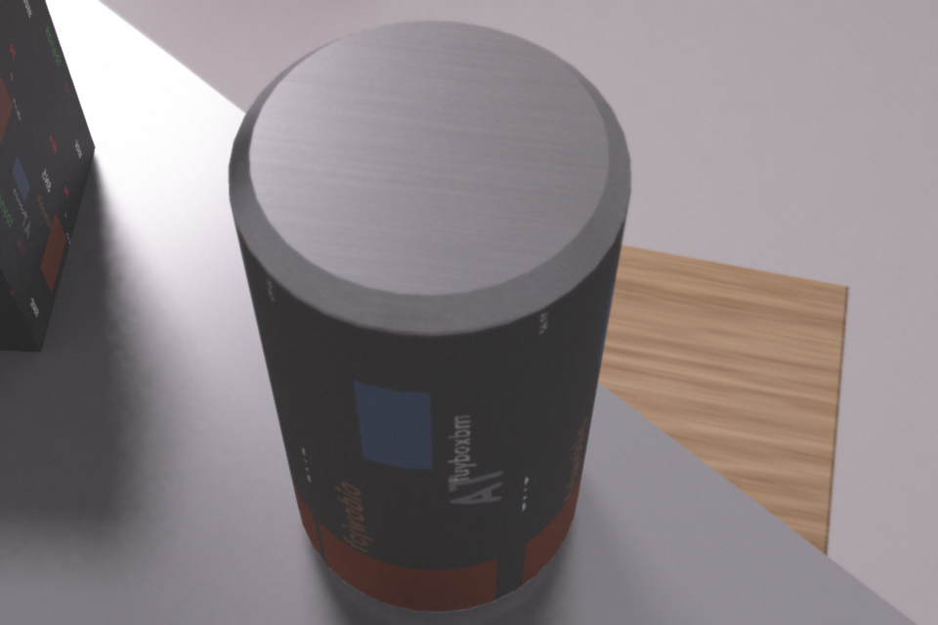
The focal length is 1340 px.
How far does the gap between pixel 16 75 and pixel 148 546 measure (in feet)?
0.372

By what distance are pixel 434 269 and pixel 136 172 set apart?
19.2 centimetres

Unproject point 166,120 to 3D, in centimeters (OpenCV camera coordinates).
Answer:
(-8.6, -5.5, 38.1)

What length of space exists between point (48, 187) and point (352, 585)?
0.420ft

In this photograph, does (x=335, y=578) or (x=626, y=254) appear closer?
(x=335, y=578)

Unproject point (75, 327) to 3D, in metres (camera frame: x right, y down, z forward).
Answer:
(-0.100, 0.004, 0.341)

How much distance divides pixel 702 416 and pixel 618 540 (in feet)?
1.151

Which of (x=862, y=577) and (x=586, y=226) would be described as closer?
(x=586, y=226)

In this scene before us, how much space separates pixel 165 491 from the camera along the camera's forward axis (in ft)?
1.036

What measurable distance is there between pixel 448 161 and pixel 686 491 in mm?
134

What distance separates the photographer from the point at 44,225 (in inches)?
13.17

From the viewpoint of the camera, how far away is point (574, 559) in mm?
307

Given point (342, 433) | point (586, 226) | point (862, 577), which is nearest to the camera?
point (586, 226)

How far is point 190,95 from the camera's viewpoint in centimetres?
38.6

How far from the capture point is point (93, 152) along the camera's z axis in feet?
1.220

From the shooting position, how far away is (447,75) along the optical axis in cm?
22.5

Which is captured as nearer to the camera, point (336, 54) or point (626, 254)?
point (336, 54)

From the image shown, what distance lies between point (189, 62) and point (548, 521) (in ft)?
5.902

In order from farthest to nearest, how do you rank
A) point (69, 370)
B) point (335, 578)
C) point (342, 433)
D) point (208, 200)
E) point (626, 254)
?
point (626, 254)
point (208, 200)
point (69, 370)
point (335, 578)
point (342, 433)

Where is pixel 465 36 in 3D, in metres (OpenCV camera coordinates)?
(-0.001, -0.047, 0.230)

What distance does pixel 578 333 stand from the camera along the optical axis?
0.222 m

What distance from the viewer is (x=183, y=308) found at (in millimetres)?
345

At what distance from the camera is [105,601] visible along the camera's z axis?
301 mm
